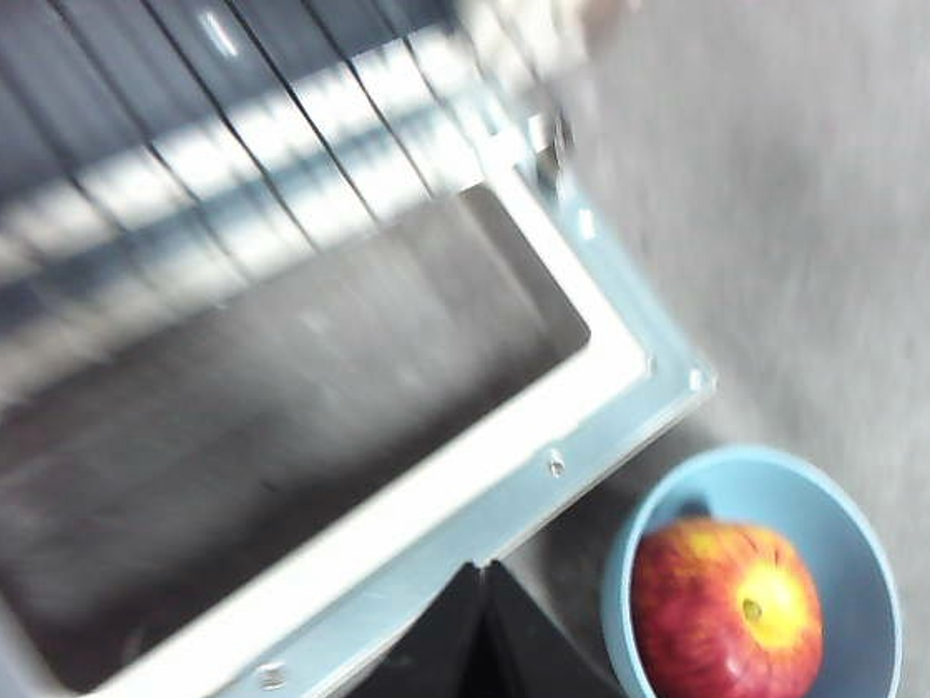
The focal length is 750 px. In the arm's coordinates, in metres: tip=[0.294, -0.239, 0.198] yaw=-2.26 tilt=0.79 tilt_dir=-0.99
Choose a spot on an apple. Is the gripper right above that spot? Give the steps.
Apple: pixel (724, 599)
Going straight down, the gripper lands at: (371, 644)
Error right in the image: about 0.119 m
Error up in the image: about 0.015 m
Image right, in the arm's axes = (cos(yaw), sin(yaw)) = (cos(-2.26), sin(-2.26)) = (-0.636, -0.772)
Image up, in the arm's axes = (-sin(yaw), cos(yaw)) = (0.772, -0.636)
Move = error right * image right + error up * image up = 0.119 * (-0.636, -0.772) + 0.015 * (0.772, -0.636) = (-0.064, -0.101) m
New position = tip + move = (0.294, -0.239) + (-0.064, -0.101) = (0.230, -0.340) m
Length of the move = sqrt((-0.064)^2 + (-0.101)^2) = 0.120 m
Lined up (within 0.02 m)? 0.120 >= 0.02, so no
